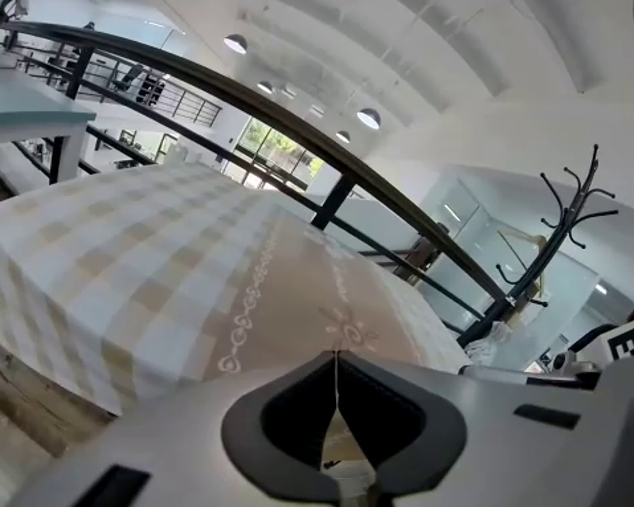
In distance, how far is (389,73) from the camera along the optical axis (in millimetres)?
2992

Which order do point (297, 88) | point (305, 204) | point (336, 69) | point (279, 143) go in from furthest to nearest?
point (279, 143) → point (297, 88) → point (336, 69) → point (305, 204)

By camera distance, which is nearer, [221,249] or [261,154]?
[221,249]

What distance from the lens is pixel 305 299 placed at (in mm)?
293

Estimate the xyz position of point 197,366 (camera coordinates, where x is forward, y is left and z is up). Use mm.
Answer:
(139, 98, -90)

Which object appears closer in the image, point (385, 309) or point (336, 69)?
point (385, 309)

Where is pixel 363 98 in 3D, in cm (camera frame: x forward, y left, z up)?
(406.7, -105.4, 377.1)

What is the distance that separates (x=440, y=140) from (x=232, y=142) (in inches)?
236.10

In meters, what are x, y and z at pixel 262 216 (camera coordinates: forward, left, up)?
(0.472, 0.131, 0.089)

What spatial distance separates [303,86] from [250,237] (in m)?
6.34

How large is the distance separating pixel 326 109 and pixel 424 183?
3.81 meters

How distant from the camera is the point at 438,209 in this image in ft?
10.66

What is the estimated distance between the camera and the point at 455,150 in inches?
100.59

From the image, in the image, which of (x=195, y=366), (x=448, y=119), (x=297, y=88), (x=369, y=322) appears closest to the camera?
(x=195, y=366)

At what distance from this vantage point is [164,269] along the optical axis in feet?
0.63

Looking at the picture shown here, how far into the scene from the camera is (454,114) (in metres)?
2.76

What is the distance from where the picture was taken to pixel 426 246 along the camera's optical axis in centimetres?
240.1

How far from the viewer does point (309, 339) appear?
9.09 inches

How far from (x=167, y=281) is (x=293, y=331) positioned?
0.15 metres

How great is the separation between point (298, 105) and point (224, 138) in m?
2.65

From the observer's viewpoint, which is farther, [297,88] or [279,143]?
[279,143]

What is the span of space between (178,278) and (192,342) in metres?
0.08

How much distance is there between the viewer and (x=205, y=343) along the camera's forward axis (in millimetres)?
159
